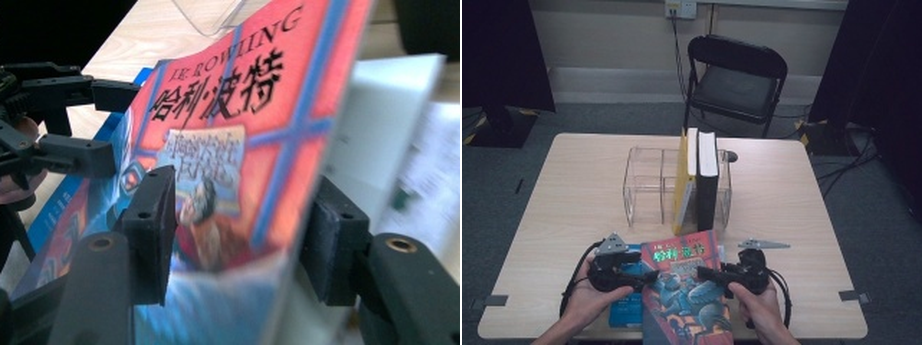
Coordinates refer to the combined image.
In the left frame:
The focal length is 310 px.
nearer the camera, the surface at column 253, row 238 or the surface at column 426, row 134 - the surface at column 253, row 238
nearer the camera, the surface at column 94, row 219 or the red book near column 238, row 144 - the red book near column 238, row 144
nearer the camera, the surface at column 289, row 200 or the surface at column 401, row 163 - the surface at column 289, row 200
